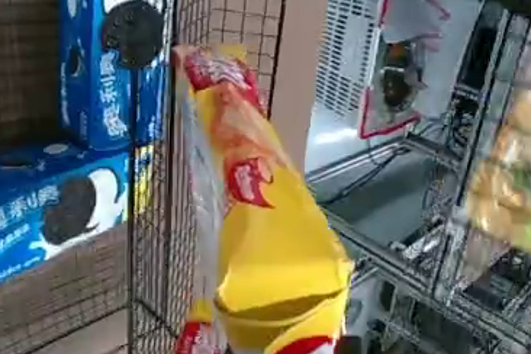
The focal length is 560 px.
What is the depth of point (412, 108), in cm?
174.9
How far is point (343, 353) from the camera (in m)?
0.135
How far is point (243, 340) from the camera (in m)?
0.120
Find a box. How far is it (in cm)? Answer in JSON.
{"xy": [100, 7], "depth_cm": 37.6}
